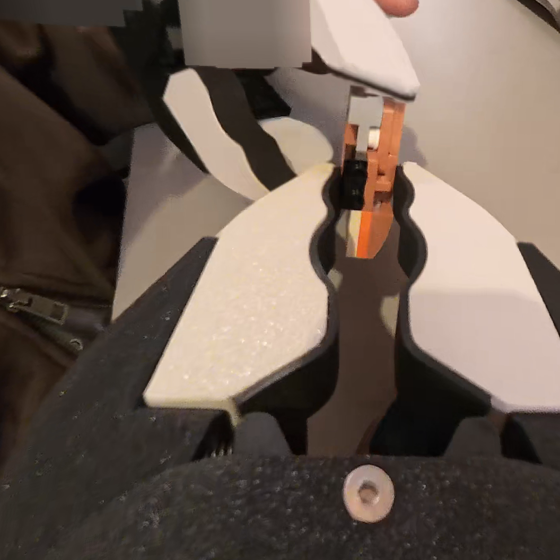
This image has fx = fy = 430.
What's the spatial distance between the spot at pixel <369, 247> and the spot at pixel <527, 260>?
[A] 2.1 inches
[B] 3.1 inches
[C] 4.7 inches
A
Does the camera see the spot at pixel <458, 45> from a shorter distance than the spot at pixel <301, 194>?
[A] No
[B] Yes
A
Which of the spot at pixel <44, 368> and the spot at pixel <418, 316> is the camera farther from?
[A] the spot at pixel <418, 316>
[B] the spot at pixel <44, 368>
B
